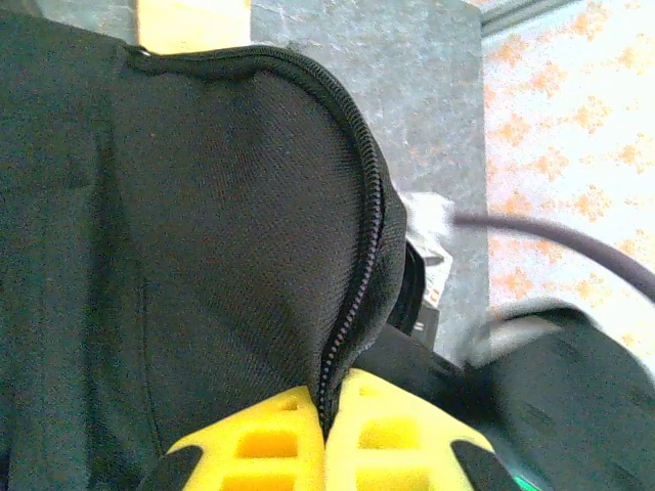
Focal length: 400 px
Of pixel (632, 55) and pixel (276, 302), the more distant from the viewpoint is pixel (632, 55).
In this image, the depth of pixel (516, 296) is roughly 75.7 cm.
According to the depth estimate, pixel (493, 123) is 75.4 cm from the camera.
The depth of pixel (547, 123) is 68.5 cm.
